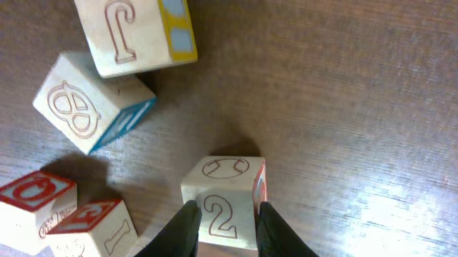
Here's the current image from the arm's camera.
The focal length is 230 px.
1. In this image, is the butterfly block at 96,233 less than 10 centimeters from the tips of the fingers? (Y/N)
Y
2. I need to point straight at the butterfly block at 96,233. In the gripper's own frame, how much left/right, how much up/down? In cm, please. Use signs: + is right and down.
[-7, 3]
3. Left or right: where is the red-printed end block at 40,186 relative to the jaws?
left
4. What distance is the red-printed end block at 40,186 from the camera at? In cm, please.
13
